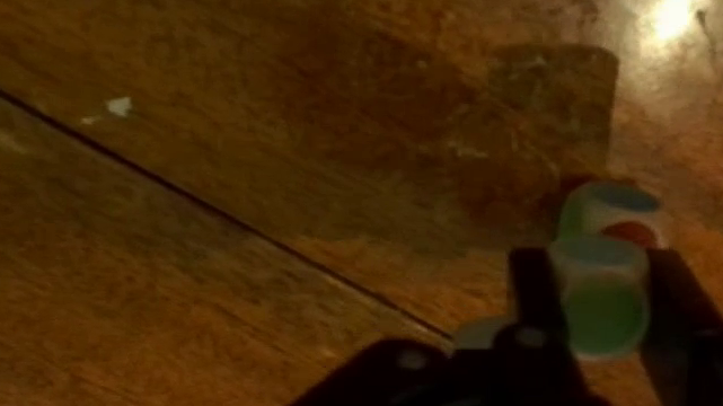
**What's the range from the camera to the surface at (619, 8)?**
0.172 meters

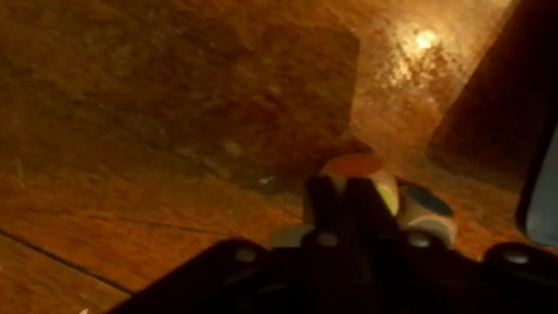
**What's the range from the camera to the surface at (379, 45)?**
0.176 meters

